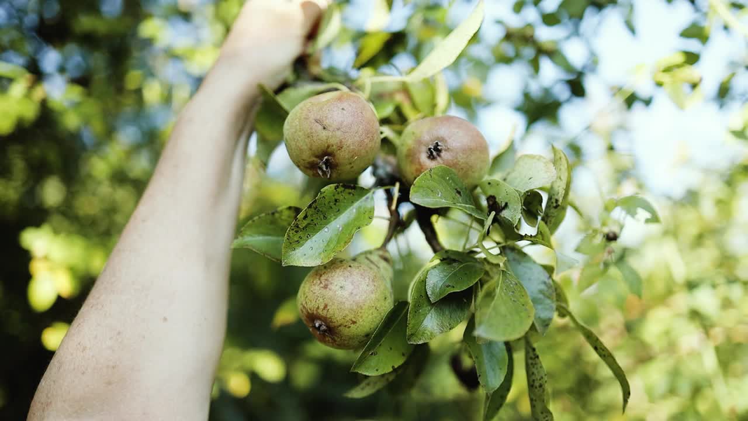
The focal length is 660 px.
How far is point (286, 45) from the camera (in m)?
0.48
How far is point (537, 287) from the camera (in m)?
0.37
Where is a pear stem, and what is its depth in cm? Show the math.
Position in the image: (392, 218)
Endpoints: (385, 248), (391, 190)
Span in the image = √((391 − 385)² + (248 − 190)²) = 58 px
Real span ≈ 3.6 cm
Distance from the camera = focal length × real span / span in the image = 660 × 3.6 / 58 = 41.0 cm
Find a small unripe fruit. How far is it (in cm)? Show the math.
Position in the image: (347, 299)
Endpoints: (312, 334), (389, 254)
Span in the image = √((389 − 312)² + (334 − 254)²) = 111 px
Real span ≈ 5.9 cm
Distance from the camera = focal length × real span / span in the image = 660 × 5.9 / 111 = 35.1 cm
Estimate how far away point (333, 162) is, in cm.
36.8
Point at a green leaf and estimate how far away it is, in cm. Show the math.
Position in the image: (602, 354)
Endpoints: (565, 306), (630, 394)
Span in the image = √((630 − 565)² + (394 − 306)²) = 109 px
Real span ≈ 6.1 cm
Distance from the camera = focal length × real span / span in the image = 660 × 6.1 / 109 = 36.9 cm
